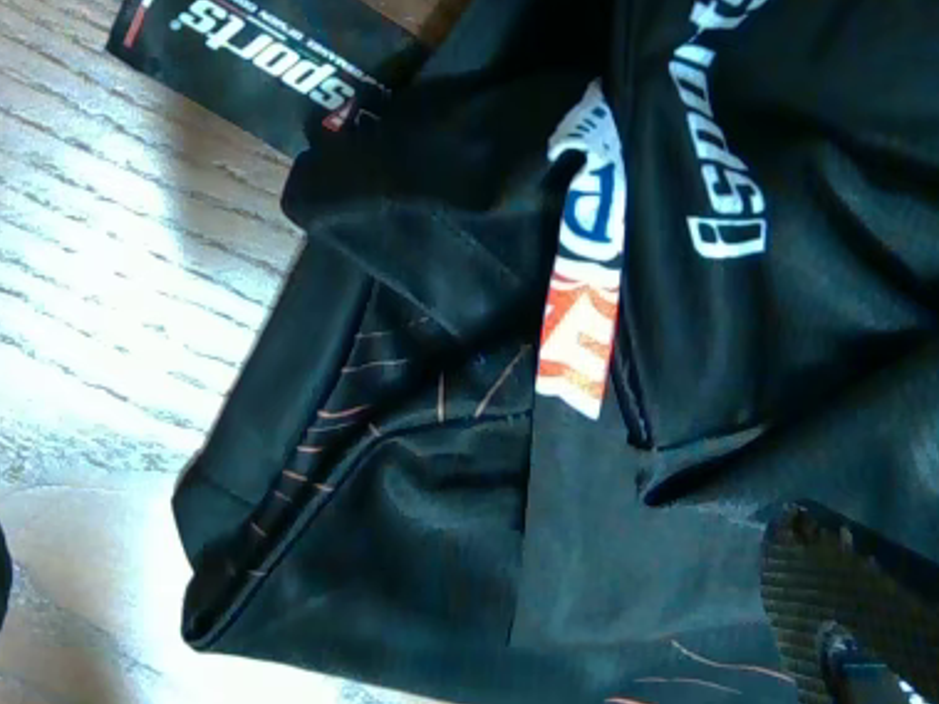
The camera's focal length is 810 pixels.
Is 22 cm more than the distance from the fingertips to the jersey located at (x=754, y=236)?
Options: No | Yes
Yes
